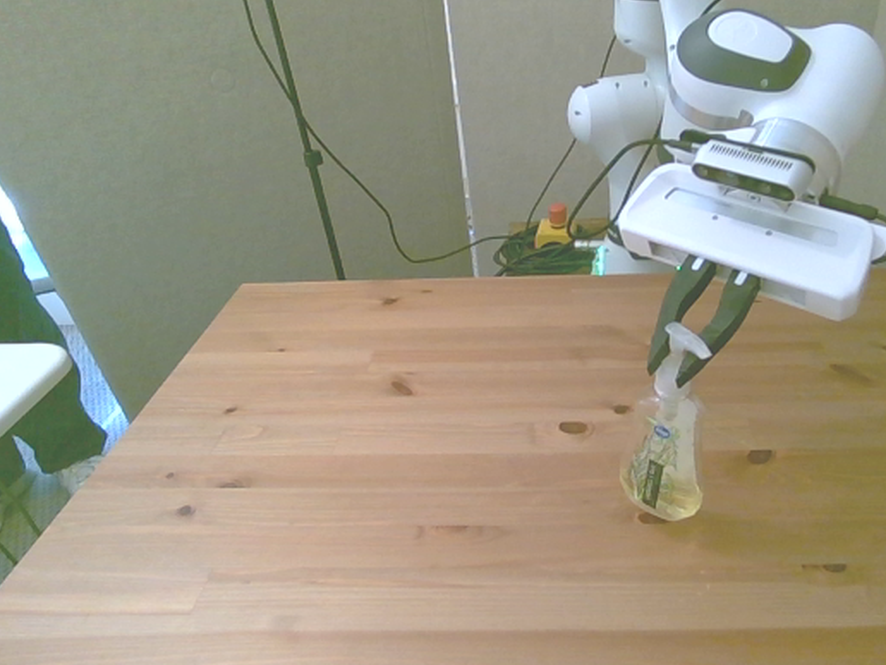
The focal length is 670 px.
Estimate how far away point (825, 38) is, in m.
0.564
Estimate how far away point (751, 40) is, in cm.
54.6
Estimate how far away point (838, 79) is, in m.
0.541
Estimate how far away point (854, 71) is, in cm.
54.5
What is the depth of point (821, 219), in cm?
50.6
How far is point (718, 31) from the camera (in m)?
0.556
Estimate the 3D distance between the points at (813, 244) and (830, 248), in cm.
1.2
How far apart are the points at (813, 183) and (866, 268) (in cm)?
8.4
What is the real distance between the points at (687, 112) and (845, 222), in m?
0.175
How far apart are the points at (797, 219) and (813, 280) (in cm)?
5.9
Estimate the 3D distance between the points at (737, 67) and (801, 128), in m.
0.072
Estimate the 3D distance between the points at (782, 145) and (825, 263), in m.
0.103
